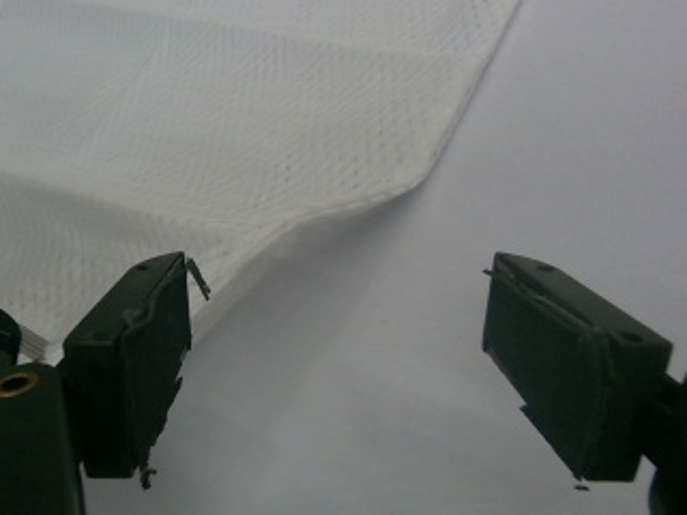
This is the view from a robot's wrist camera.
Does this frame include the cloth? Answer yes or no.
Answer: yes
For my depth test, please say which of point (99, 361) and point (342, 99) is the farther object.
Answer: point (342, 99)
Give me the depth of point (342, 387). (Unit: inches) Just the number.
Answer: 6.7
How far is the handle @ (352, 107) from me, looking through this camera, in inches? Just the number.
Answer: handle not found
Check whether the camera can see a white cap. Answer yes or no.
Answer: no
